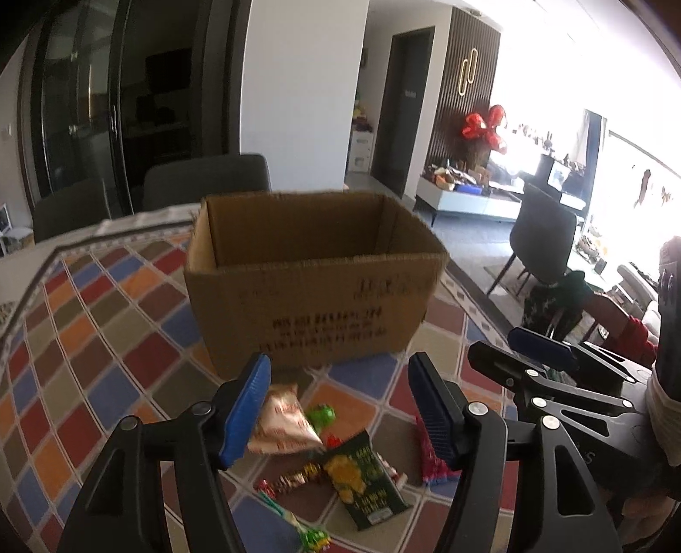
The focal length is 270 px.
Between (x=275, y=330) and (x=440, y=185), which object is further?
(x=440, y=185)

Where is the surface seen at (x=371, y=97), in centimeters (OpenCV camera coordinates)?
(43.5, -252.0, 313.6)

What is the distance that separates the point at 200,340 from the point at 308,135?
1292mm

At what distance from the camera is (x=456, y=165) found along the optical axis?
2364 millimetres

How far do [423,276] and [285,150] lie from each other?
130.7cm

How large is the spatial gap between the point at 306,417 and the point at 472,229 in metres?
2.77

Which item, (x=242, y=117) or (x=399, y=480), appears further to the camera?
(x=242, y=117)

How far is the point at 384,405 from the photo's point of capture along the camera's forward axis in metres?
0.26

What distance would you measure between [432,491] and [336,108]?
1531mm

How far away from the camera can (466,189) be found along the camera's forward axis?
7.307 ft

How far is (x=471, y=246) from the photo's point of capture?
2.23 m

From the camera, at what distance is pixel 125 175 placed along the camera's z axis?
110.0 cm

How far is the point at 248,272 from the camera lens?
0.18m

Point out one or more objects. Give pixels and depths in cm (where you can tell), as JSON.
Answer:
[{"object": "pale triangular packet", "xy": [284, 427], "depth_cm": 20.0}, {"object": "dark green bag", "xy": [364, 480], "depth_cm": 17.7}, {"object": "patterned tablecloth", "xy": [103, 323]}, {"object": "cardboard box", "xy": [312, 293], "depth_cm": 21.2}]

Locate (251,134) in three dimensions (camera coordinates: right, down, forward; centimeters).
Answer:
(-44.9, -72.9, 117.5)

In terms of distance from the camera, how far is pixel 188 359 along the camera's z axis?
0.901ft

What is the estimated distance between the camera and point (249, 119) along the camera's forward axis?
112.5 cm
